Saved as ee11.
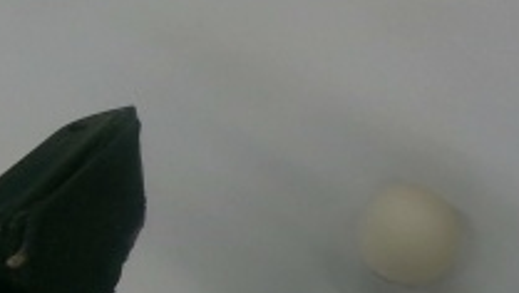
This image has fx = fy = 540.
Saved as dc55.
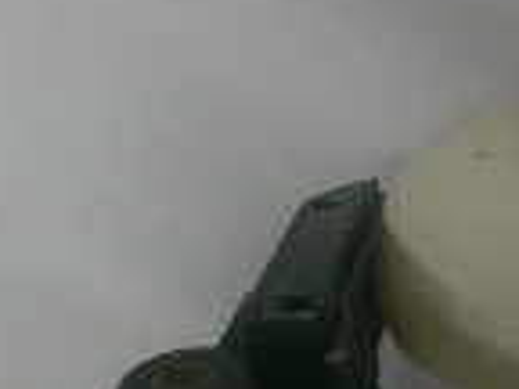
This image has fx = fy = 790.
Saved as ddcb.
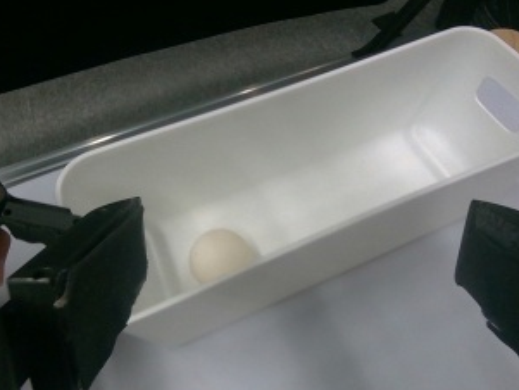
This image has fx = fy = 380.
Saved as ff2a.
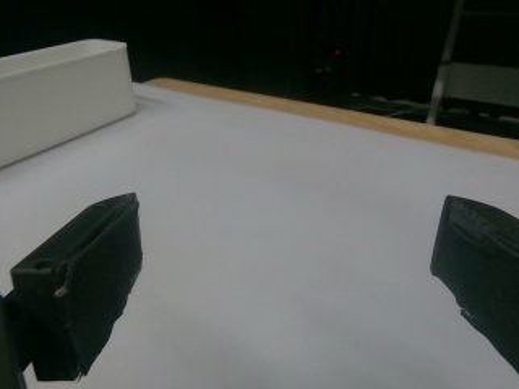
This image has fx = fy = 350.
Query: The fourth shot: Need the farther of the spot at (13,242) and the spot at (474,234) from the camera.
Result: the spot at (13,242)
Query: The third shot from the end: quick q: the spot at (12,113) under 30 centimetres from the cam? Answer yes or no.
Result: yes
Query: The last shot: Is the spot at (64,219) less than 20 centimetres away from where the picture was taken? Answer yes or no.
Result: no
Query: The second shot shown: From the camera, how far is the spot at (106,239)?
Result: 12.6 centimetres
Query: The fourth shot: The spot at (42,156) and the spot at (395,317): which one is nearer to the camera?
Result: the spot at (395,317)
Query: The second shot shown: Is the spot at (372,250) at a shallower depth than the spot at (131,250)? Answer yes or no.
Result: yes
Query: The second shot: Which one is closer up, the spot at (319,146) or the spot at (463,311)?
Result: the spot at (463,311)
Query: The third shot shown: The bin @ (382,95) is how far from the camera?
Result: 26.2 centimetres
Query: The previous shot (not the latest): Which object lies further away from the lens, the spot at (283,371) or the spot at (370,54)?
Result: the spot at (370,54)
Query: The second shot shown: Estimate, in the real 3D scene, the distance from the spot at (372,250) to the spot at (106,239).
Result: 6.0 centimetres
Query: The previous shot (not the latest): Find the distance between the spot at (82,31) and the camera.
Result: 100.3 centimetres
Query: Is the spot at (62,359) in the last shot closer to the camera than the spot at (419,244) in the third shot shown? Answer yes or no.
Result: yes
